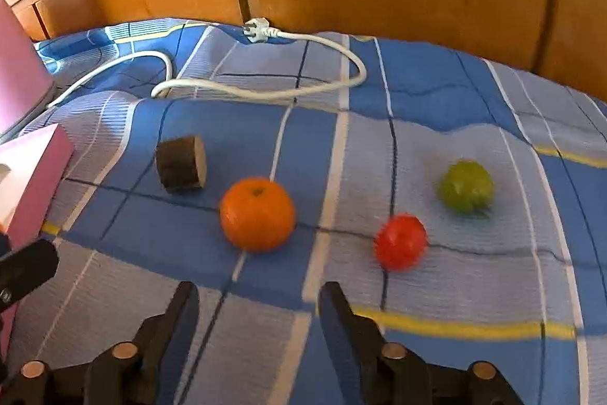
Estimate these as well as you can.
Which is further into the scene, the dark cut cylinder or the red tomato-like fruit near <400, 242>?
the dark cut cylinder

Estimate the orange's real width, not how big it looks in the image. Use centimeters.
about 3.8 centimeters

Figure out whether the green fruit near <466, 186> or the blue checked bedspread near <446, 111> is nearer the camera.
the green fruit

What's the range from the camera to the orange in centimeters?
about 15.3 centimeters

